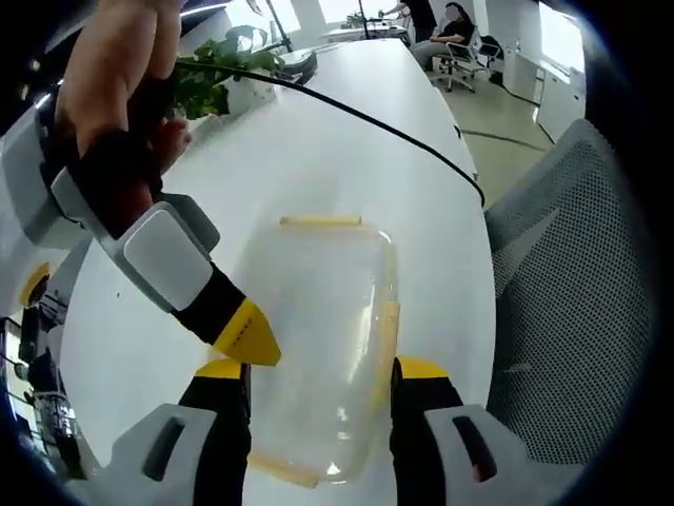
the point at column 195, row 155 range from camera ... 45.8 centimeters
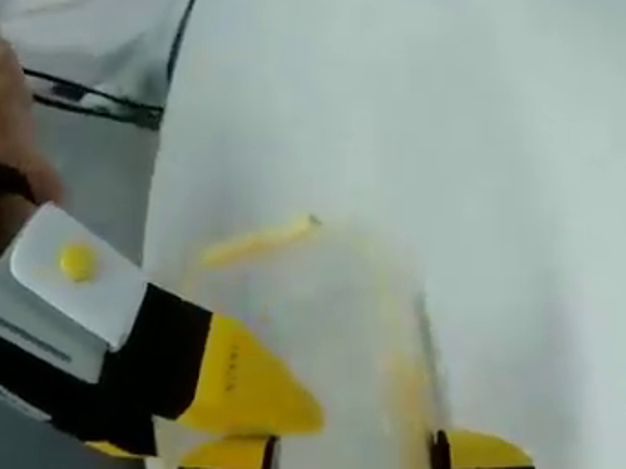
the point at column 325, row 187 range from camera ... 23.6 centimeters
